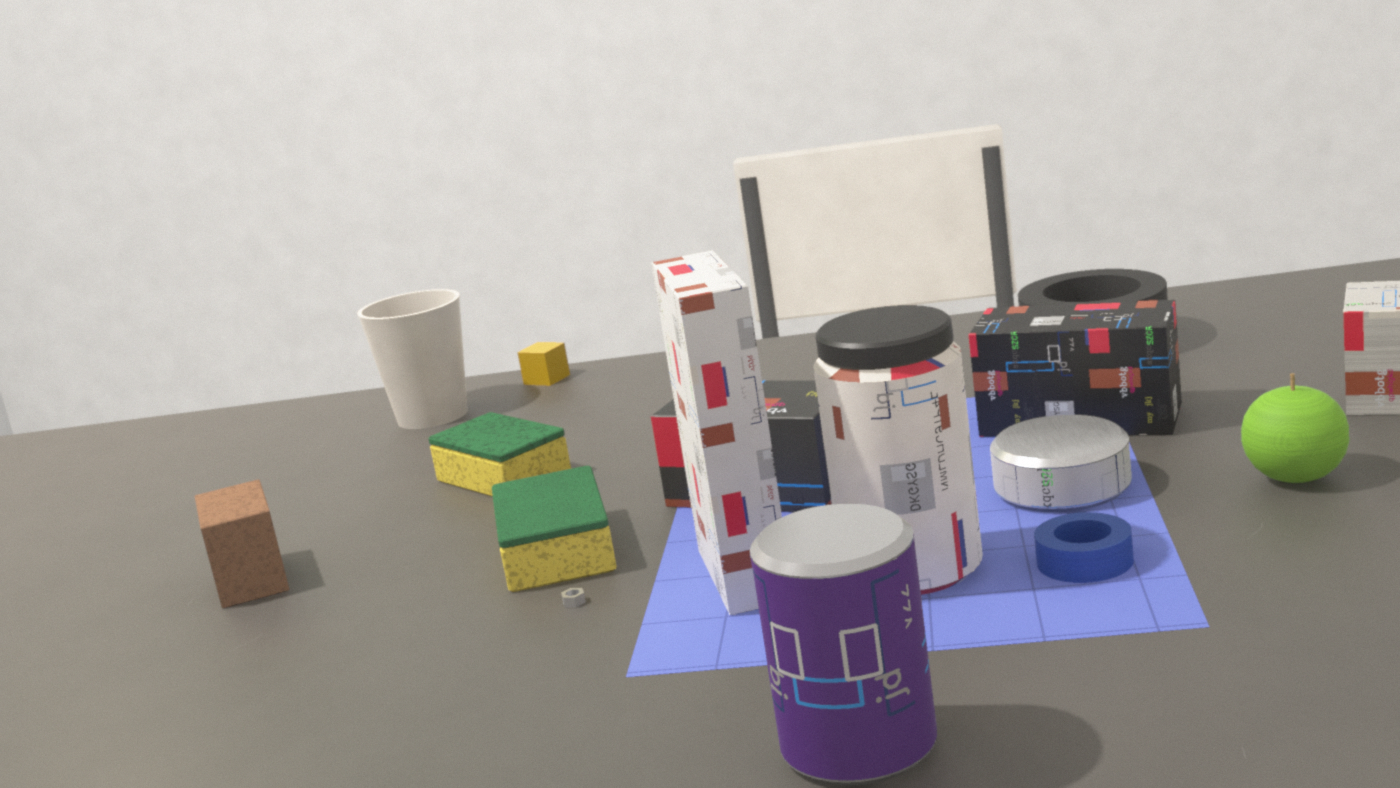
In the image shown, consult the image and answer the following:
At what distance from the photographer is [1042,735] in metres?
0.732

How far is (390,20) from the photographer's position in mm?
3642

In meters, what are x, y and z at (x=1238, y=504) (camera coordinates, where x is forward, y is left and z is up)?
(0.940, -0.319, -0.066)

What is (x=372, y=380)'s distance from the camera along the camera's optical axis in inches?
154.99

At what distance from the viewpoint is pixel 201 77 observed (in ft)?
12.273

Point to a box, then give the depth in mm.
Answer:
[241,543], 1016 mm

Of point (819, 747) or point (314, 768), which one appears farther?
point (314, 768)

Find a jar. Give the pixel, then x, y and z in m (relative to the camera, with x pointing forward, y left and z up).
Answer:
(902, 430), at (0.853, -0.109, -0.020)

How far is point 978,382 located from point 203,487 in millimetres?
619

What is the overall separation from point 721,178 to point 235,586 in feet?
8.986

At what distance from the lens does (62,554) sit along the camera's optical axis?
1167 mm

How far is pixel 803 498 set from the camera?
1.023 metres

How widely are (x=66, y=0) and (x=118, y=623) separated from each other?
310.6cm

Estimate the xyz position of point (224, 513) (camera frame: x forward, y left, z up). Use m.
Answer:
(1.024, 0.307, -0.077)

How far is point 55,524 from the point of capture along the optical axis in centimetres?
123.5

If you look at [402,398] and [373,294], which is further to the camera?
[373,294]

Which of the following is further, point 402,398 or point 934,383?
point 402,398

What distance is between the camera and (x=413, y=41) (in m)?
3.651

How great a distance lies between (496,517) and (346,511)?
0.674 ft
